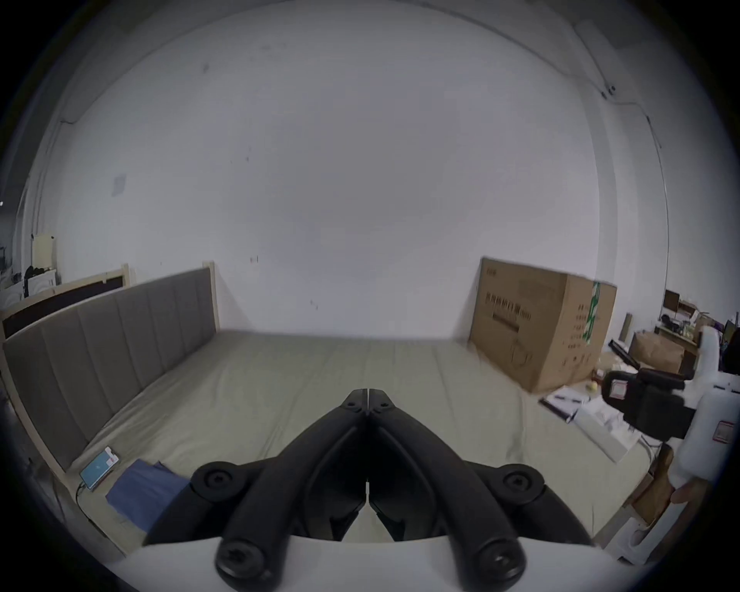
1. From where the camera is, is the point at (332, 210) the more distant one compared to the point at (534, 411)?
Options: Yes | No
Yes
2. Tell me the distance from the viewpoint to the point at (515, 308).
Options: 86.3 centimeters | 49.6 centimeters | 16.4 centimeters | 28.6 centimeters
86.3 centimeters
3. what depth is the point at (454, 263) at
Options: 59.3 centimeters | 114.9 centimeters
114.9 centimeters
4. Is the point at (285, 264) farther from the camera than the point at (521, 318), or is it the other way around?
Options: the point at (521, 318) | the point at (285, 264)
the point at (285, 264)
5. Estimate the camera's range to the point at (455, 307).
Options: 174.1 centimeters | 120.7 centimeters
120.7 centimeters
6. How far apart are the point at (521, 318) and the point at (455, 307) in real space, point to point?
Options: 42.7 centimeters | 21.8 centimeters
42.7 centimeters
